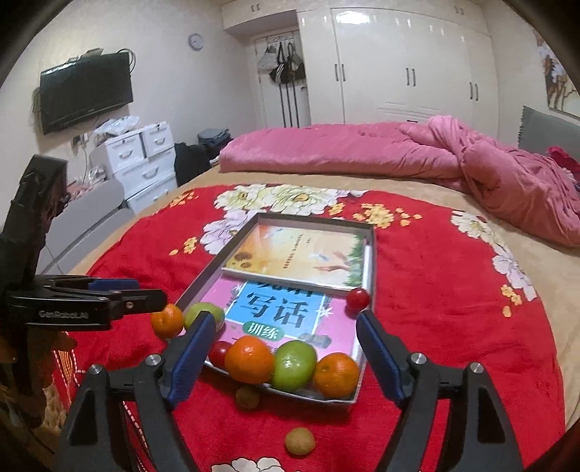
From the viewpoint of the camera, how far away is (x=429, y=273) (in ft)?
0.931

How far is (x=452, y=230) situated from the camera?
0.349 m

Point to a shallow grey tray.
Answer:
(370, 254)

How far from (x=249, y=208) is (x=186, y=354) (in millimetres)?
453

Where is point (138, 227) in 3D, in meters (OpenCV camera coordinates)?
(-0.389, -0.069, 0.482)

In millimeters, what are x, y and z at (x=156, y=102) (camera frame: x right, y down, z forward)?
(-1215, -1393, 1426)

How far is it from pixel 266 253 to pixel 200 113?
8.041 feet

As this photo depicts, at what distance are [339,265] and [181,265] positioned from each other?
263 millimetres

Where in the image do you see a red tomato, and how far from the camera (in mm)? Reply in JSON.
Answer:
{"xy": [218, 354], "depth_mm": 199}

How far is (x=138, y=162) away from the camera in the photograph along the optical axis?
3.744ft

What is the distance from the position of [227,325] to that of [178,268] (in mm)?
161

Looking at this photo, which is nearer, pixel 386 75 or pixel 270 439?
pixel 270 439

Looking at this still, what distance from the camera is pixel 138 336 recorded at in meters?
0.241

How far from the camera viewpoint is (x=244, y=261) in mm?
343

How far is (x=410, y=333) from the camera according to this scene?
21.8 cm

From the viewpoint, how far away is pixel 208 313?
0.366 ft

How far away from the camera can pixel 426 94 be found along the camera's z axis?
162.3cm

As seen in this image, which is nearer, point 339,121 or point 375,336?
point 375,336

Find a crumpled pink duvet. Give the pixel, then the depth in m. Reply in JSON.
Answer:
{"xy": [435, 160], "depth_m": 0.572}

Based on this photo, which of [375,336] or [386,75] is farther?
[386,75]
